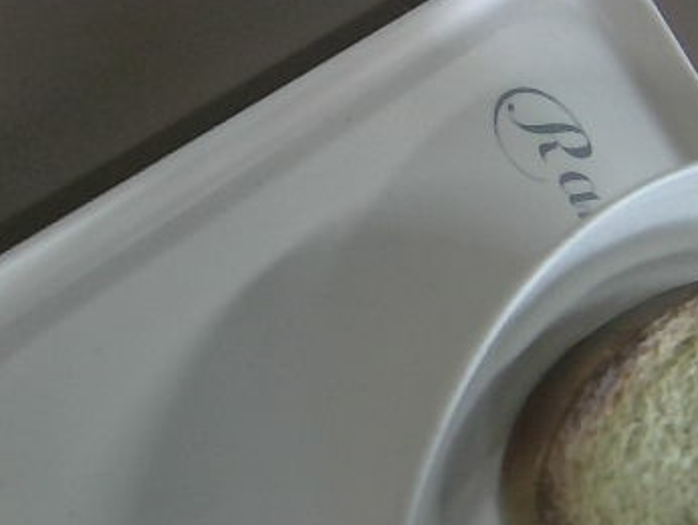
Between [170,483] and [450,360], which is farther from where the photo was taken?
[450,360]

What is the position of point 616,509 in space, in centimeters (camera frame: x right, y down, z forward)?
(4.8, 4.5, 17.6)

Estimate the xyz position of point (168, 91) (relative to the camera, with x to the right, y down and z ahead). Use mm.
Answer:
(-38, -36, 194)

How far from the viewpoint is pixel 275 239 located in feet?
0.653

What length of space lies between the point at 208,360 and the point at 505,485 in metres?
0.062

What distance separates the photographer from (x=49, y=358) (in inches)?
6.76

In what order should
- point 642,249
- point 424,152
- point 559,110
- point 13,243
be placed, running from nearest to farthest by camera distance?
point 13,243, point 642,249, point 424,152, point 559,110

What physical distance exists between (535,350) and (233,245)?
6.5 centimetres

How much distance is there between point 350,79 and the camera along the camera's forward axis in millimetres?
208

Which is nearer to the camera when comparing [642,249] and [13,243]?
[13,243]

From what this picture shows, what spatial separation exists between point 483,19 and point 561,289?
8.2 centimetres

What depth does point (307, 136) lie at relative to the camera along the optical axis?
0.674 feet

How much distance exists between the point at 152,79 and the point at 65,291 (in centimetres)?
5.0

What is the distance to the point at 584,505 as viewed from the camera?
0.572ft

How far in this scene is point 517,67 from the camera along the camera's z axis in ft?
0.795

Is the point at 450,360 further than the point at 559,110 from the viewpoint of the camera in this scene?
No

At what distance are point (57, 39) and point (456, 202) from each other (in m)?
0.098

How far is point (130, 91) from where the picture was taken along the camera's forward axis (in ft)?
0.624

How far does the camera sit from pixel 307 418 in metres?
0.196

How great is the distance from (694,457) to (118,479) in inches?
4.24

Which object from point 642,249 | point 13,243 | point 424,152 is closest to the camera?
point 13,243

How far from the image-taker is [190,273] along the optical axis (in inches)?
7.41

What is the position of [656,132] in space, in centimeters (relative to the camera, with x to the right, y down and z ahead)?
(8.5, -3.6, 26.3)
